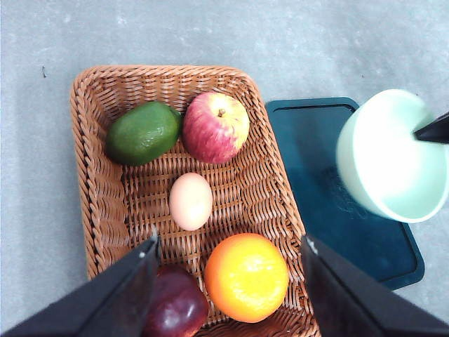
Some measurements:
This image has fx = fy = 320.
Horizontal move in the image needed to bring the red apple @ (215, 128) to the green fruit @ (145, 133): left.
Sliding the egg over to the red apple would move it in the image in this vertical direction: up.
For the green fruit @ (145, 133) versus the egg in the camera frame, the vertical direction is up.
